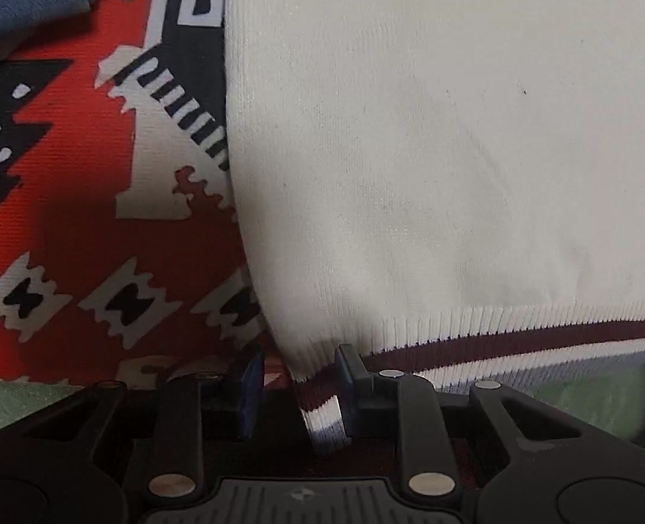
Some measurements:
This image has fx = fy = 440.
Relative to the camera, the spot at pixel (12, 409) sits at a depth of 16.8 centimeters.
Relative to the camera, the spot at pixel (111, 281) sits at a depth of 14.7 centimeters.
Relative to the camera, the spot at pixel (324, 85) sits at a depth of 14.8 centimeters.
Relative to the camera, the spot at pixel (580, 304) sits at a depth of 20.5 centimeters.
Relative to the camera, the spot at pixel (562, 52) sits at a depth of 17.3 centimeters.
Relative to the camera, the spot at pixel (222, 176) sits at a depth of 15.2 centimeters.
